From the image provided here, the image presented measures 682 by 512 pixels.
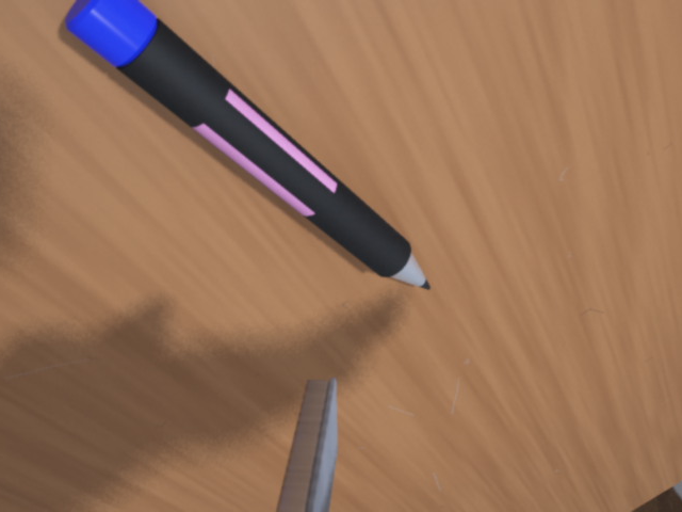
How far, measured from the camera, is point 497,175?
0.659ft

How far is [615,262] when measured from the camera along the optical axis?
0.24m

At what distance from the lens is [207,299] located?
0.20 meters

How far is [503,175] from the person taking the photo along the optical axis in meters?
0.20

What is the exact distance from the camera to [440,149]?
18.9 centimetres

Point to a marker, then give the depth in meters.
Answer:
(239, 129), 0.151 meters

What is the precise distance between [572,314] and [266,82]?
6.34 inches

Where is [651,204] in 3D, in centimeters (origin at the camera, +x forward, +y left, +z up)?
(23.1, -11.4, 1.9)

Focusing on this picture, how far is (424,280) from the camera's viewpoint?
207 mm

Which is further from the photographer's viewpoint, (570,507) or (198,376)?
(570,507)

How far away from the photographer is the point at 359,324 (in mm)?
223

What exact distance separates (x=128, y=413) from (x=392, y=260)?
0.332 feet

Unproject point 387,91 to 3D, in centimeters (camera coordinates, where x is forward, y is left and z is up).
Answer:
(17.2, -1.2, 4.4)

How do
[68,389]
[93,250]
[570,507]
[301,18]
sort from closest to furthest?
[301,18], [93,250], [68,389], [570,507]

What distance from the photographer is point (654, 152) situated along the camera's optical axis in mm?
215

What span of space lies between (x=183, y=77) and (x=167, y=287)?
0.229 feet

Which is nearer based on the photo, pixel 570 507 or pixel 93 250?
pixel 93 250

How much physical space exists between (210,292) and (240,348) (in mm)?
26
